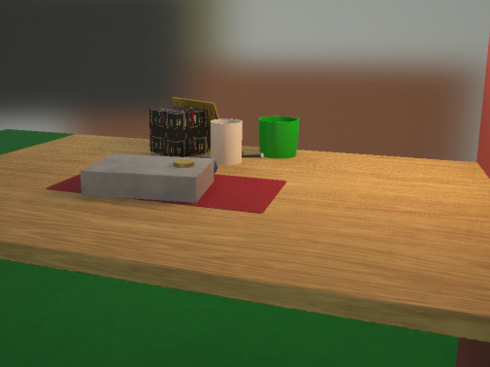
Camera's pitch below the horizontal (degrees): 16
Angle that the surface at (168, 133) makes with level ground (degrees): 90
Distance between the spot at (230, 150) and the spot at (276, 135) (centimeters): 12.8
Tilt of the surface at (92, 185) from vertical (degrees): 0
